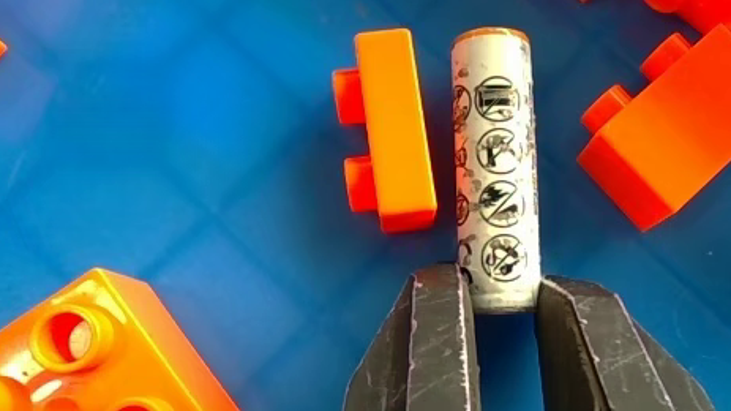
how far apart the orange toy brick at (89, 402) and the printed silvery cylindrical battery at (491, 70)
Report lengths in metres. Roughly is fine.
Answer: That's roughly 0.08m.
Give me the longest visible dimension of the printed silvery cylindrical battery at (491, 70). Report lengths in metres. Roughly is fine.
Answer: Probably 0.05m.
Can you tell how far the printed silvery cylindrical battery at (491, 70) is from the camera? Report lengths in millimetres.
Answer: The camera is 103mm from the printed silvery cylindrical battery at (491, 70).
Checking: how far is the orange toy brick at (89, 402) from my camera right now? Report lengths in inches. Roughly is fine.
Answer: Approximately 4in.
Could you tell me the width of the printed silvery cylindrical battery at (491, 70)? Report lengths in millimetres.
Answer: I'd estimate 13mm.
